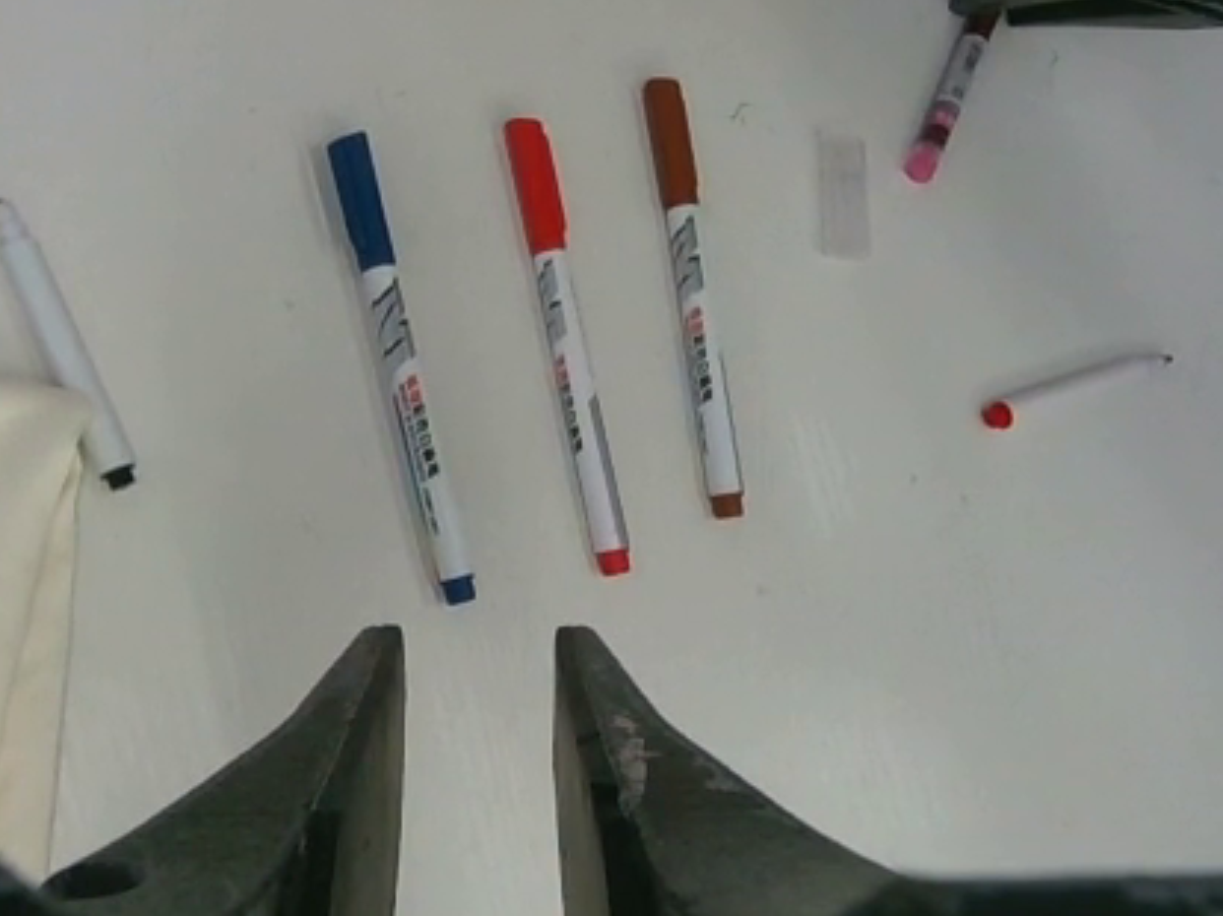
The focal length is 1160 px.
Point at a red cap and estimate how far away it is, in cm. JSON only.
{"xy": [539, 190], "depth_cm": 34.7}
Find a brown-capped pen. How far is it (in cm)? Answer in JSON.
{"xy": [669, 131], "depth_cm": 36.3}
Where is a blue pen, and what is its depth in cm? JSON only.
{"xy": [353, 175], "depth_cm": 32.9}
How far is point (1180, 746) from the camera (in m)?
0.410
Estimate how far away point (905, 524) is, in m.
0.384
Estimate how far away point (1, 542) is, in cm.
28.5
